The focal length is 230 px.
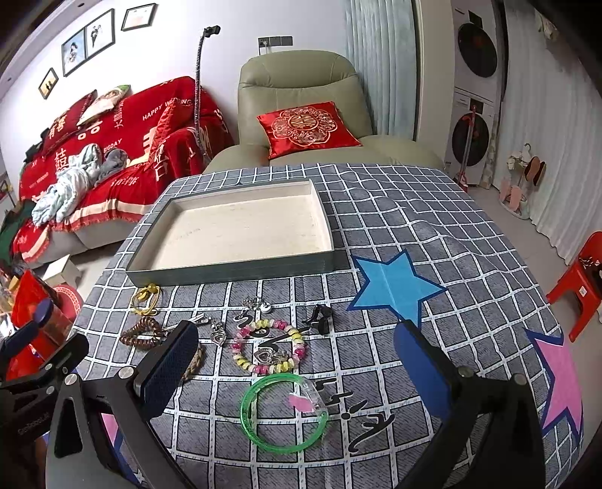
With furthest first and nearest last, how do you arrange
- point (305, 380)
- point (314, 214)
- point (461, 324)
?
point (314, 214) > point (461, 324) > point (305, 380)

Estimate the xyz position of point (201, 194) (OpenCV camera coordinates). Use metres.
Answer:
(-0.183, -0.122, 0.416)

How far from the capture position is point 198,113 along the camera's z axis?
77.1 centimetres

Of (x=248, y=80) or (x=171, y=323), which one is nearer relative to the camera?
(x=171, y=323)

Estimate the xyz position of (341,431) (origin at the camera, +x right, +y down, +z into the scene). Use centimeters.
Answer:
(3.9, 14.6, 15.1)

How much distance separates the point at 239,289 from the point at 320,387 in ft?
0.495

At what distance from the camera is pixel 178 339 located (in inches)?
3.38

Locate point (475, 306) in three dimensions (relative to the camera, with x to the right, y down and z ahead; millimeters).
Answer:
(227, 63, 222)

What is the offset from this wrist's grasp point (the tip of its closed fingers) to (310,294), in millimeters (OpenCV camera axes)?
(18, 7, 135)

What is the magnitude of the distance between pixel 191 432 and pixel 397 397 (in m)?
0.191

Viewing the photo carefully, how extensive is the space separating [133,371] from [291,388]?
15.6 centimetres

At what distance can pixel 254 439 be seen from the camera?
14.3 centimetres

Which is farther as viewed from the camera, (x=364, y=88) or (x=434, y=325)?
(x=364, y=88)

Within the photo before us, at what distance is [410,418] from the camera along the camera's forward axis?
0.486ft

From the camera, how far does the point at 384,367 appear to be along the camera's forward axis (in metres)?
0.191

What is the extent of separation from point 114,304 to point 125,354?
102 mm

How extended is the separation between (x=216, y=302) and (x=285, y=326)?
0.303 feet

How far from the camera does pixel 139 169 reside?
100.2cm

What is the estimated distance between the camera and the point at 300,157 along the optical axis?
87.5 cm

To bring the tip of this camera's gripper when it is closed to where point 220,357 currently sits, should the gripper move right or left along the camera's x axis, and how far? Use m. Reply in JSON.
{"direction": "left", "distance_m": 0.076}

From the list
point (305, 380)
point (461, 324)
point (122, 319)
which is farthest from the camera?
point (122, 319)

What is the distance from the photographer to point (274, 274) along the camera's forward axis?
284 millimetres

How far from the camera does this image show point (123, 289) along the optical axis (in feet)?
0.950

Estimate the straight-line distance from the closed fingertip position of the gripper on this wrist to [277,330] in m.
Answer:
0.114

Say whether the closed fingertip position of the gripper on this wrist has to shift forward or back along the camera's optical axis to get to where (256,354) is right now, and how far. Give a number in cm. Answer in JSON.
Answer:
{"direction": "forward", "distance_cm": 8.3}

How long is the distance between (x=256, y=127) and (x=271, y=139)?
226 mm
